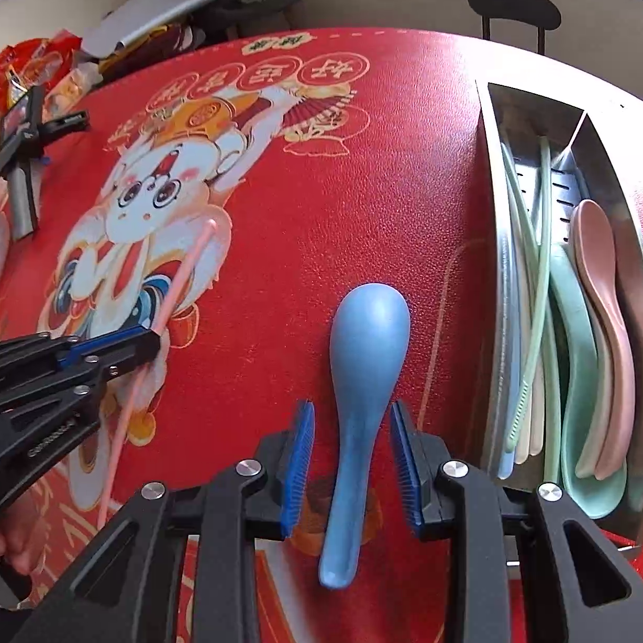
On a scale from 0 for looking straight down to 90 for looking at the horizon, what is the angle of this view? 22°
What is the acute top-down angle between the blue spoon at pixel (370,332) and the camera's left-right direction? 85°
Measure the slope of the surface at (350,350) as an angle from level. 20°
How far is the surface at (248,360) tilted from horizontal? 0°
